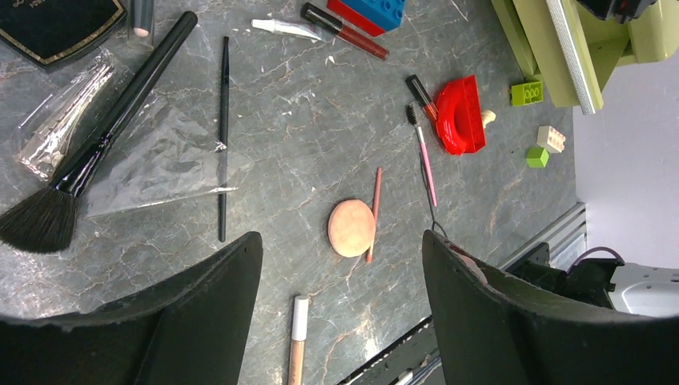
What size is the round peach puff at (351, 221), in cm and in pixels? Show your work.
True size ~ 6.0 cm
Edge pixels: (351, 199), (351, 257)
Size in pixels = 257 - 199 = 58 px
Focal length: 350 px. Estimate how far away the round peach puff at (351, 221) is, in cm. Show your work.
Depth = focal length * true size / size in pixels = 350 * 6.0 / 58 = 36.2 cm
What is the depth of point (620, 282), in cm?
46.2
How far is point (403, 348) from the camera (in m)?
0.43
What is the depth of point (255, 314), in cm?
30.9
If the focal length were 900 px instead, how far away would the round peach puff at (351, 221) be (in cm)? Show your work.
Depth = focal length * true size / size in pixels = 900 * 6.0 / 58 = 93.1 cm
